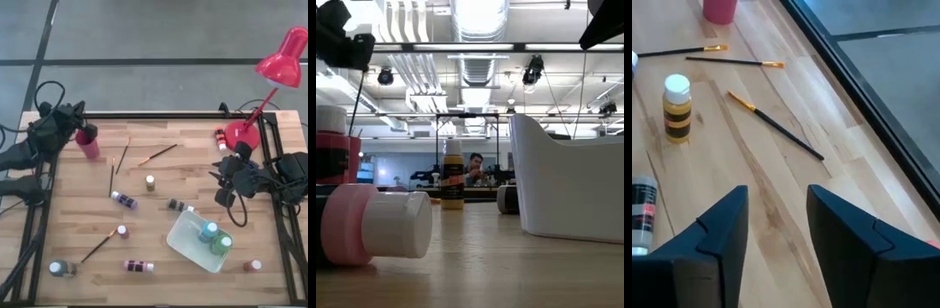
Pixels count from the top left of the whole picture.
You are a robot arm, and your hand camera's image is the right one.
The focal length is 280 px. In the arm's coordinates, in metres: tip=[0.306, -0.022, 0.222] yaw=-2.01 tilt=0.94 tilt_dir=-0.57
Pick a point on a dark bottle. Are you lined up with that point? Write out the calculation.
Dark bottle: at (639, 215)
Where the gripper would land if lowered vertically: (729, 281)
Offset right in the image ≈ -0.100 m
Offset up in the image ≈ 0.055 m
Image right, in the arm's axes = (cos(yaw), sin(yaw)) = (cos(-2.01), sin(-2.01)) = (-0.425, -0.905)
Image up, in the arm's axes = (-sin(yaw), cos(yaw)) = (0.905, -0.425)
Move = offset right × image right + offset up × image up = -0.100 × (-0.425, -0.905) + 0.055 × (0.905, -0.425) = (0.092, 0.067) m
Goal = tip + move = (0.306, -0.022) + (0.092, 0.067) = (0.398, 0.045) m
Length of the move = √(0.092² + 0.067²) = 0.114 m
Lined up (within 0.02 m)? 0.114 ≥ 0.02, so no
